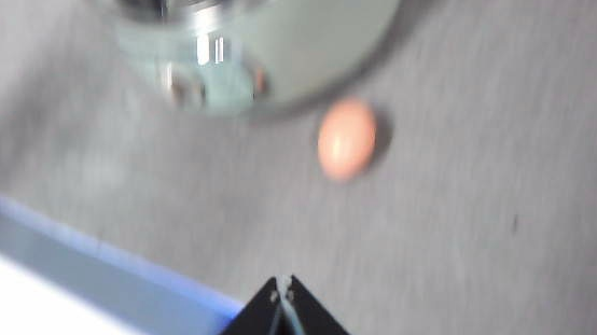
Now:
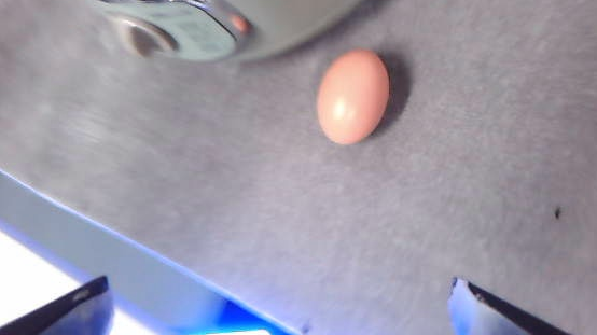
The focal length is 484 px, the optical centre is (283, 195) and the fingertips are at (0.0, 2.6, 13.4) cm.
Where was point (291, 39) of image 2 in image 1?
[297, 94]
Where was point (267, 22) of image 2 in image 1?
[281, 77]
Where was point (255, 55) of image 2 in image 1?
[267, 106]
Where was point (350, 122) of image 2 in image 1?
[345, 160]
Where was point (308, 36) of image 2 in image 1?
[311, 92]
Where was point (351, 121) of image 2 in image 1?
[346, 159]
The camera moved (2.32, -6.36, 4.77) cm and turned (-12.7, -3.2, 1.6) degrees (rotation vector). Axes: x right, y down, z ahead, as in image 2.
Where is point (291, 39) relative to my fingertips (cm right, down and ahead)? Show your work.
In image 1: (297, 94)
Lens distortion: small
Without the rotation = (297, 94) rotated by (12.7, 3.2, -1.6) degrees = (322, -27)
Parallax in y = -27 − 39 = -66 px
Pixels from centre = -27 − 195 = -222 px
Depth = (focal length × move down − pixels from centre × move ahead) ÷ parallax = (484 × (-6.36) − (-222) × 4.77) ÷ (-66) = (-3078.24 − (-1058.94)) ÷ (-66) = -2019.3 ÷ (-66) = 30.6 cm
Right of the camera = (x − centre x) × depth ÷ focal length = (291 − 283) × 30.6 ÷ 484 = 0.5 cm
Down from the camera = (y − centre y) × depth ÷ focal length = (39 − 195) × 30.6 ÷ 484 = -9.9 cm
Offset = (right, down, depth) − fingertips = (0.5, -9.9, 30.6) − (0.0, 2.6, 13.4) = (0.5, -12.5, 17.2) cm
Between the fingers? no
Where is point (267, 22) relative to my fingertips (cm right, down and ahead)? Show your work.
In image 1: (281, 77)
Lens distortion: small
Without the rotation = (281, 77) rotated by (12.7, 3.2, -1.6) degrees = (304, -46)
Parallax in y = -46 − 22 = -68 px
Pixels from centre = -46 − 195 = -241 px
Depth = (focal length × move down − pixels from centre × move ahead) ÷ parallax = (484 × (-6.36) − (-241) × 4.77) ÷ (-68) = (-3078.24 − (-1149.57)) ÷ (-68) = -1928.67 ÷ (-68) = 28.4 cm
Right of the camera = (x − centre x) × depth ÷ focal length = (267 − 283) × 28.4 ÷ 484 = -0.9 cm
Down from the camera = (y − centre y) × depth ÷ focal length = (22 − 195) × 28.4 ÷ 484 = -10.2 cm
Offset = (right, down, depth) − fingertips = (-0.9, -10.2, 28.4) − (0.0, 2.6, 13.4) = (-0.9, -12.8, 15.0) cm
Between the fingers? no
